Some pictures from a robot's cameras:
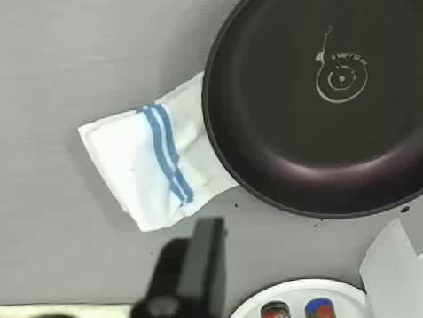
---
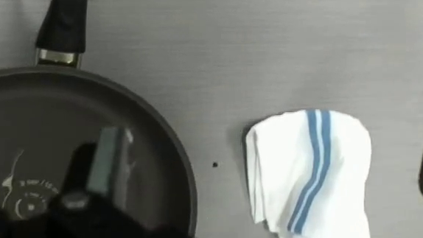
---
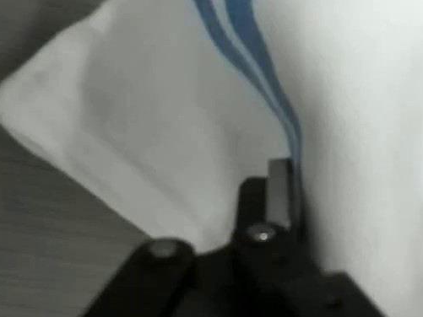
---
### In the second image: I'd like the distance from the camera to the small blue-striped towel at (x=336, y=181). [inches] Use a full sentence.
The depth of the small blue-striped towel at (x=336, y=181) is 25.9 inches.

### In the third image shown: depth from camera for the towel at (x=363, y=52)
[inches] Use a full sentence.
Along the camera's viewing axis, the towel at (x=363, y=52) is 5.8 inches out.

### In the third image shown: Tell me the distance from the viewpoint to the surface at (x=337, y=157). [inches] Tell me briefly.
The surface at (x=337, y=157) is at a depth of 5.7 inches.

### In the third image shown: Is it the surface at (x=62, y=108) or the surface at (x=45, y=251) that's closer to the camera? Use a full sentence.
When the surface at (x=62, y=108) and the surface at (x=45, y=251) are compared by distance to the camera, the closer is the surface at (x=62, y=108).

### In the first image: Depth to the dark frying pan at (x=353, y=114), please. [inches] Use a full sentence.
The distance from the camera to the dark frying pan at (x=353, y=114) comes out to 28.6 inches.

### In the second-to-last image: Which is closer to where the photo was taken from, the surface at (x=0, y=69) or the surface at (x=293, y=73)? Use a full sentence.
Comparing how far the surface at (x=0, y=69) and the surface at (x=293, y=73) are from the camera, the nearer is the surface at (x=0, y=69).

